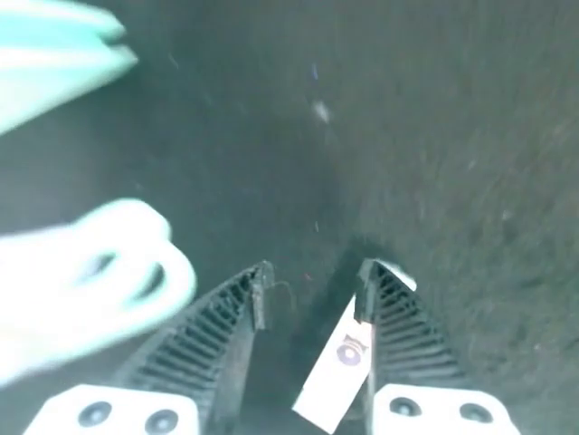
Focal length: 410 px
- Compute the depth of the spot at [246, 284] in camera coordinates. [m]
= 0.118
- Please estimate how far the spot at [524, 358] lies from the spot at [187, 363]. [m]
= 0.124
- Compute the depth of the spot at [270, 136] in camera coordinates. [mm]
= 168
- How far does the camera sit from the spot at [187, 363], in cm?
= 8.8
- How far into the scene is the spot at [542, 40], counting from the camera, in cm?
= 14.4
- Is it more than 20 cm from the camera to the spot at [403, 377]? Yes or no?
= No
